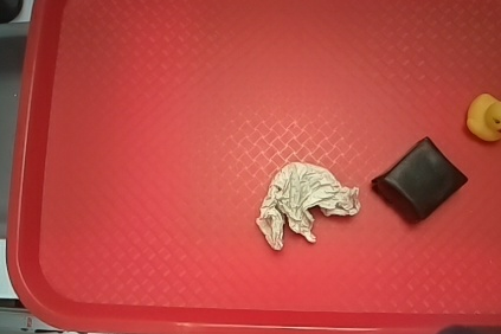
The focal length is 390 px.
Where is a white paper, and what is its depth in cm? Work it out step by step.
Pixel: (301, 201)
Opposite edges: (262, 230), (336, 179)
Span in the image = sqrt((336 - 262)^2 + (230 - 179)^2) = 90 px
True span: about 7.2 cm
Distance = focal length * true span / span in the image = 390 * 7.2 / 90 = 31.2 cm
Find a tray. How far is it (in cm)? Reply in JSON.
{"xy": [142, 302], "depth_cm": 31.7}
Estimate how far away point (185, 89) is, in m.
0.333
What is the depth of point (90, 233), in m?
0.323
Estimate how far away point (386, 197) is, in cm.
31.4
